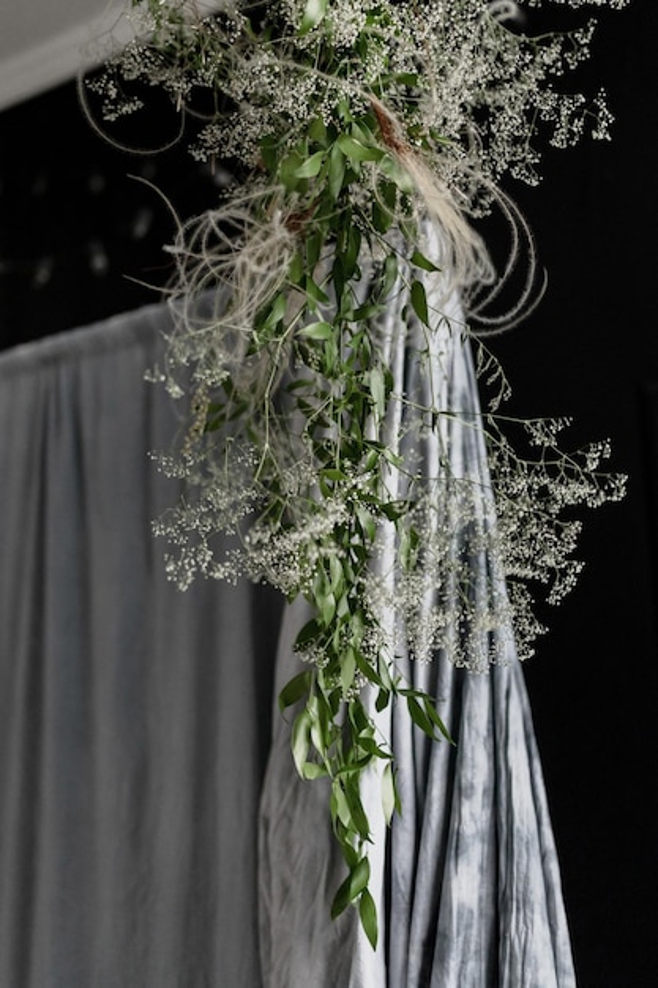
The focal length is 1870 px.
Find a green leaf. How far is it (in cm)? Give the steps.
Position in the image: (351, 887)
Endpoints: (332, 917), (368, 860)
Size in pixels = √((368 - 332)² + (917 - 860)²) = 67 px
Actual size ≈ 7.0 cm
Depth = focal length × actual size / size in pixels = 1870 × 7.0 / 67 = 195.4 cm
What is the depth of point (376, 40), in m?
1.947
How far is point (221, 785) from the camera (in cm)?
257.1
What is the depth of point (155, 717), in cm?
269.6
